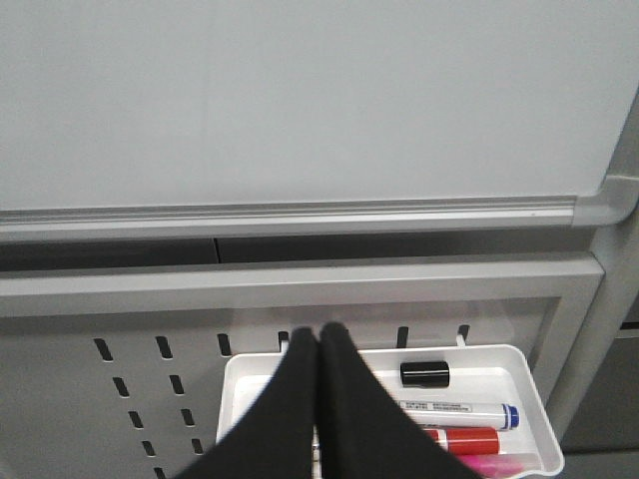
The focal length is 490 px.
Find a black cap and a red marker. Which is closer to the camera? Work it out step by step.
Black cap: at (425, 374), depth ≈ 33.0 cm
Red marker: at (464, 439), depth ≈ 29.0 cm
Compare the depths: 29.0 < 33.0
Closer to the camera: red marker
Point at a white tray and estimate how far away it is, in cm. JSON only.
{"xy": [519, 364], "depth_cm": 32.3}
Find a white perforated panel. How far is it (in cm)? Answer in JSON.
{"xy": [140, 389], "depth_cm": 35.5}
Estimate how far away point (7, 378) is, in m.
0.341
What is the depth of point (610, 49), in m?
0.209
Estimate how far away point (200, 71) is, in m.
0.208
